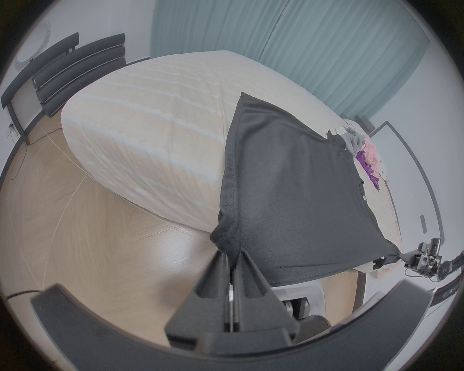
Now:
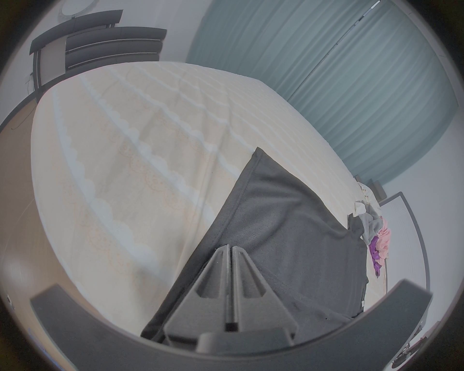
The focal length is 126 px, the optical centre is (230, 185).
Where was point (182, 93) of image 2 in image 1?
[183, 74]
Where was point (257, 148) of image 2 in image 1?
[242, 92]
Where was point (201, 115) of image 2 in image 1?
[203, 83]
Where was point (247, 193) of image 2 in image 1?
[243, 111]
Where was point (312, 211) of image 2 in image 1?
[288, 121]
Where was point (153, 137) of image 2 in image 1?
[186, 95]
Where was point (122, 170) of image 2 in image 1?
[181, 108]
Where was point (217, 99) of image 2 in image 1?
[206, 73]
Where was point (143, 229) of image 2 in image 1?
[203, 124]
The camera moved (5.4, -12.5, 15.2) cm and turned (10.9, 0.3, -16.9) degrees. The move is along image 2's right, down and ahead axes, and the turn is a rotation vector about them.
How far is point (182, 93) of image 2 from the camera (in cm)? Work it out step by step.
In image 1: (183, 74)
Lens distortion: too large to triangulate
Depth ≈ 22.8 cm
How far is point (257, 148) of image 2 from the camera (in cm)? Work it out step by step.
In image 1: (242, 92)
Lens distortion: too large to triangulate
Depth ≈ 22.2 cm
